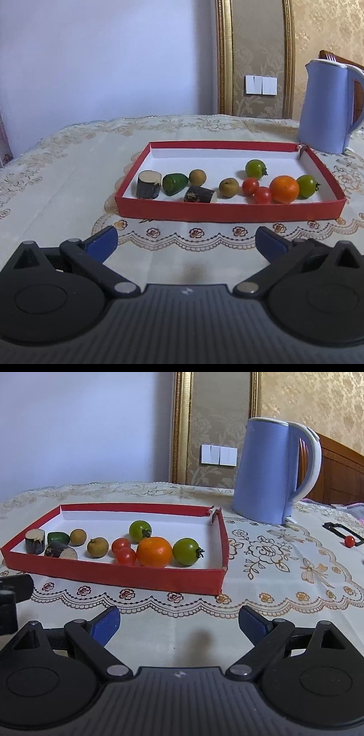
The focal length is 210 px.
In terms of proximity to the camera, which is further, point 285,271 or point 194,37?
point 194,37

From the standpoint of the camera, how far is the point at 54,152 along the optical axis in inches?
19.49

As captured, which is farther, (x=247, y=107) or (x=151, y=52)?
(x=247, y=107)

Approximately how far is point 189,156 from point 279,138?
27.4 cm

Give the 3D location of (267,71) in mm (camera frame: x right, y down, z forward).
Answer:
(405, -525, 836)

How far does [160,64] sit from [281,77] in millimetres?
593

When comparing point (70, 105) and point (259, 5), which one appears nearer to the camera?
point (259, 5)

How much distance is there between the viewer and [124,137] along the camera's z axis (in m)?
0.55

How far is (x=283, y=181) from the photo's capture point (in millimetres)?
269

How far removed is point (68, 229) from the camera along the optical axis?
251 mm

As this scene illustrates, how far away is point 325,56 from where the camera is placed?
0.81m

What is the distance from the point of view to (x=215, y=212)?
24.4 centimetres

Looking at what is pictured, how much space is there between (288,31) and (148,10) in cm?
68.0

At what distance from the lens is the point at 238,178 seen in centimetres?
33.9

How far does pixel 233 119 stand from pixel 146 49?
1.809 feet

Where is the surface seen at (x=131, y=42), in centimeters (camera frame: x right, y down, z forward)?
(-24.0, -64.4, 79.5)

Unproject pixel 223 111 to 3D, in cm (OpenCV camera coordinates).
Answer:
(19.0, -32.4, 91.2)

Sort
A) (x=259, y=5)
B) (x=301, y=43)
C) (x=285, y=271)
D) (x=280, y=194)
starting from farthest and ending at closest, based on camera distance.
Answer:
(x=301, y=43), (x=259, y=5), (x=280, y=194), (x=285, y=271)

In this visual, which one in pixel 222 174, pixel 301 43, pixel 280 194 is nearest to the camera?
pixel 280 194

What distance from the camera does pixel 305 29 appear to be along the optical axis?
0.76 meters

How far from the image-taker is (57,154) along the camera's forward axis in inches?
19.08

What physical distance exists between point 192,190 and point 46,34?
111.4 centimetres

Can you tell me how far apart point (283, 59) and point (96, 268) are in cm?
110.2
